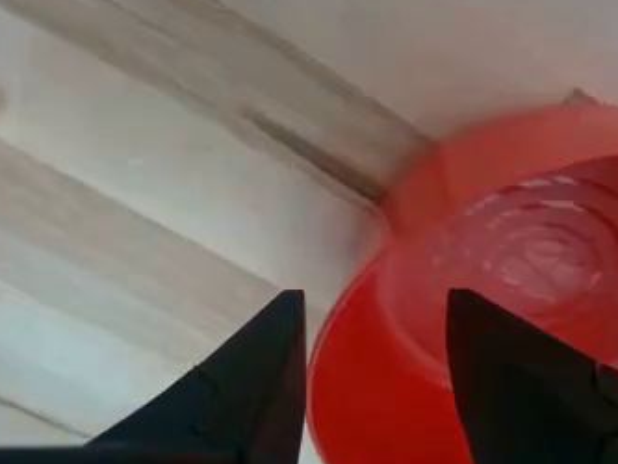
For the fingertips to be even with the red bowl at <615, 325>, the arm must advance 0.050 meters.
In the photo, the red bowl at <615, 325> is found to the right of the gripper.
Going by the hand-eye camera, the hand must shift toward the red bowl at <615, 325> down.
